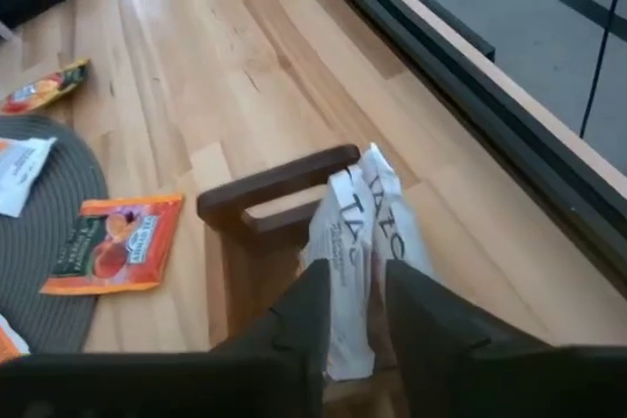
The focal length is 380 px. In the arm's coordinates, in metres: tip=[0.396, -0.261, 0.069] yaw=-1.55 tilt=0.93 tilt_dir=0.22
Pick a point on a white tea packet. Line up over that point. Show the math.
White tea packet: pixel (341, 222)
Where the gripper would land: (362, 281)
Error right in the image ≈ -0.006 m
Error up in the image ≈ 0.020 m
Image right, in the arm's axes = (cos(yaw), sin(yaw)) = (cos(-1.55), sin(-1.55)) = (0.021, -1.000)
Image up, in the arm's axes = (-sin(yaw), cos(yaw)) = (1.000, 0.021)
Move = error right · image right + error up · image up = -0.006 · (0.021, -1.000) + 0.020 · (1.000, 0.021) = (0.020, 0.006) m
Goal = tip + move = (0.396, -0.261) + (0.020, 0.006) = (0.416, -0.255) m
Length of the move = √(0.020² + 0.006²) = 0.021 m
Lined up already (within 0.02 m)? 0.021 ≥ 0.02, so no
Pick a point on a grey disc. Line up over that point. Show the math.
Grey disc: pixel (8, 245)
Where the gripper would land: (362, 281)
Error right in the image ≈ -0.255 m
Error up in the image ≈ 0.071 m
Image right, in the arm's axes = (cos(yaw), sin(yaw)) = (cos(-1.55), sin(-1.55)) = (0.021, -1.000)
Image up, in the arm's axes = (-sin(yaw), cos(yaw)) = (1.000, 0.021)
Move = error right · image right + error up · image up = -0.255 · (0.021, -1.000) + 0.071 · (1.000, 0.021) = (0.066, 0.256) m
Goal = tip + move = (0.396, -0.261) + (0.066, 0.256) = (0.462, -0.005) m
Length of the move = √(0.066² + 0.256²) = 0.264 m
Lined up already (within 0.02 m)? 0.264 ≥ 0.02, so no
